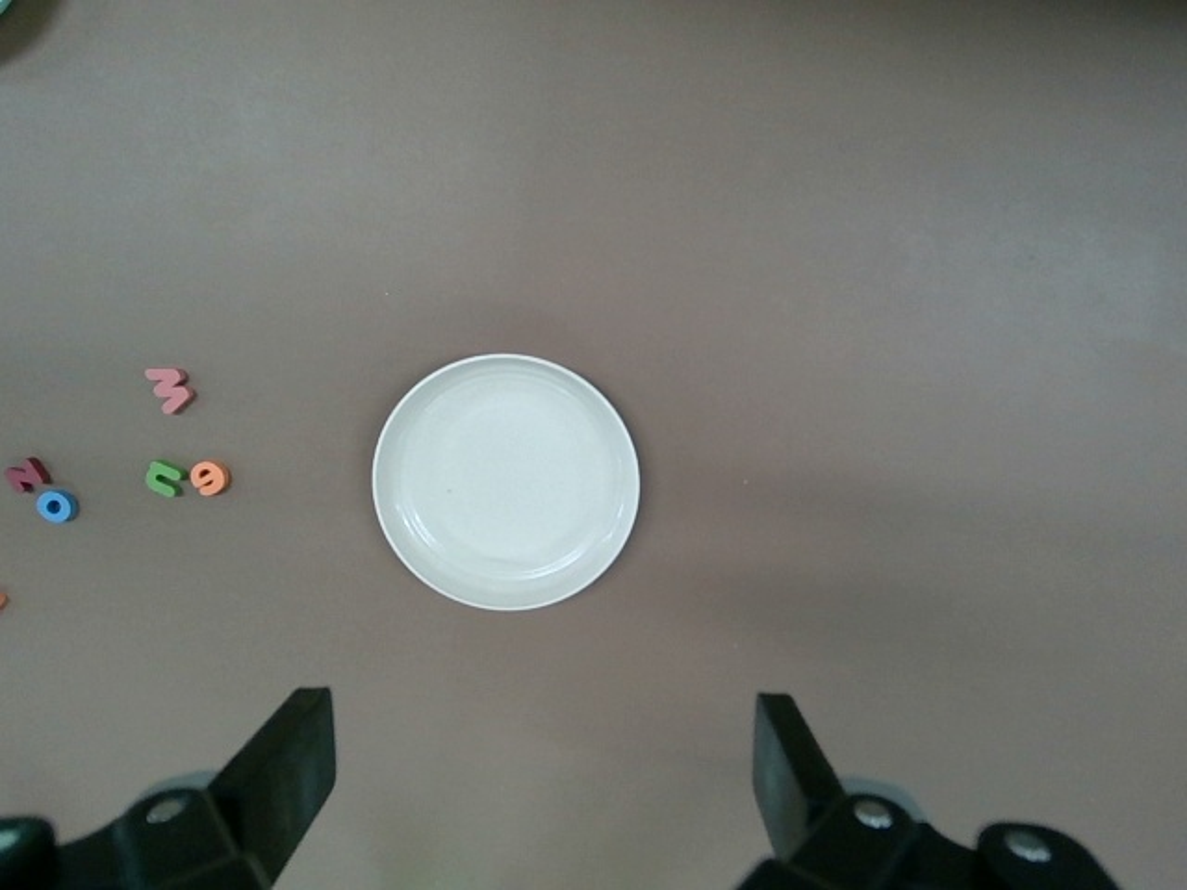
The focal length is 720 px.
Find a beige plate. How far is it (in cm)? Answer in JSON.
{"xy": [505, 479], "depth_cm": 55.5}
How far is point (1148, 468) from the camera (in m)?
0.562
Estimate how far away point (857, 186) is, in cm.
51.6
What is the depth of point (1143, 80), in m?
0.504
